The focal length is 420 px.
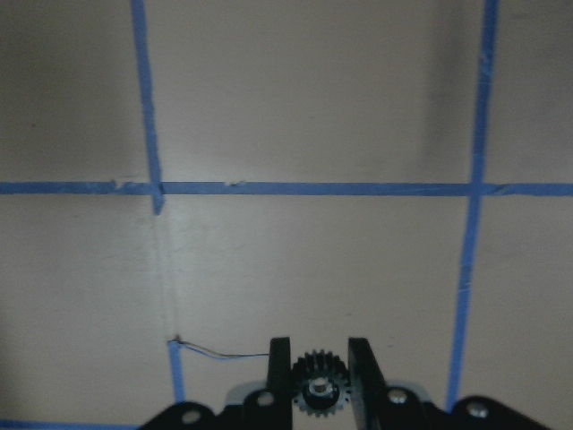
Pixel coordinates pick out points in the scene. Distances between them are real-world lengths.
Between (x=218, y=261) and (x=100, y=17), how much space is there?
0.661ft

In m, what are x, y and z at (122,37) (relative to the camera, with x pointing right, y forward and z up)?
(-0.120, 0.300, 0.128)

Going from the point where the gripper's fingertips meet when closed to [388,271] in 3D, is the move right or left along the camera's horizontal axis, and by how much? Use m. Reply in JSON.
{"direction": "right", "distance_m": 0.070}

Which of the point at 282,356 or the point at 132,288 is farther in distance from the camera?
the point at 132,288

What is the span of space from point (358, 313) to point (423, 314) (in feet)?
0.177

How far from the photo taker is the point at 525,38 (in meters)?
0.286

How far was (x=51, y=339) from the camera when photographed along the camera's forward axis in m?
0.379

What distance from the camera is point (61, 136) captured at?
32.3 cm

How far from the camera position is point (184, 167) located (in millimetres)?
325

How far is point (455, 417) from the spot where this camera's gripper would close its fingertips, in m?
0.066

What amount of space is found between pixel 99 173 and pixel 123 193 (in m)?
0.024

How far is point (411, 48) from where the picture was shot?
292 millimetres

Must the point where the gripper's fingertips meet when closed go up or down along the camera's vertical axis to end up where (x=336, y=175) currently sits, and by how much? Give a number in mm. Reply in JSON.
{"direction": "up", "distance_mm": 88}

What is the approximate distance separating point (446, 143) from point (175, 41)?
0.691ft

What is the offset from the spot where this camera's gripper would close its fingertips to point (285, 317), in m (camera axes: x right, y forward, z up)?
(-0.015, 0.199, -0.031)

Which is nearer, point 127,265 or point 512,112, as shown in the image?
point 512,112

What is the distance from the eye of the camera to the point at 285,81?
0.993ft

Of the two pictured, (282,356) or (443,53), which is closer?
(282,356)

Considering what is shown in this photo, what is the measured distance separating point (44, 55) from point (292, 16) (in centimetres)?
18.5

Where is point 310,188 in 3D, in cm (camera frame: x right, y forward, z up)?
(1.7, 32.4, 2.1)

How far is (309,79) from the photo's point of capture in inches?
11.85

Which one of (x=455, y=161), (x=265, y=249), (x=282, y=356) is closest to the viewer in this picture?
(x=282, y=356)

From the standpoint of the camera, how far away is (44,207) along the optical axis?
1.120 feet

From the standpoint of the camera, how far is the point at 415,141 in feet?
1.016

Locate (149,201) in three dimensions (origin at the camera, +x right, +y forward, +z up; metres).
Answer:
(-0.112, 0.335, 0.011)

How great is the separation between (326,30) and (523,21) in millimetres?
134

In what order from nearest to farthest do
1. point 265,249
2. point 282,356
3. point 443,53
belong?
point 282,356 → point 443,53 → point 265,249
